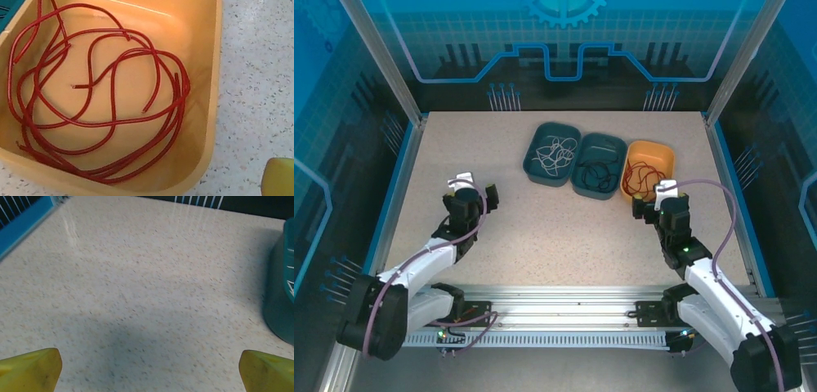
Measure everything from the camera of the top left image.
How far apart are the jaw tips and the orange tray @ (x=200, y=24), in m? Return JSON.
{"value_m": 0.249}

